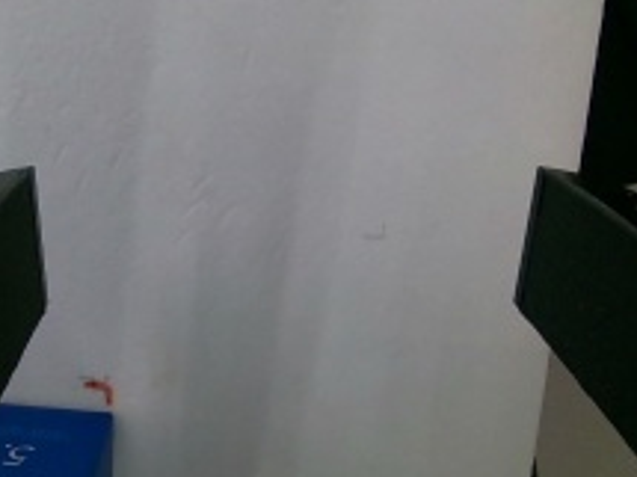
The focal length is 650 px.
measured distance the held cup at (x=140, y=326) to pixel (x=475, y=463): Not in this picture.
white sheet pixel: (x=265, y=134)
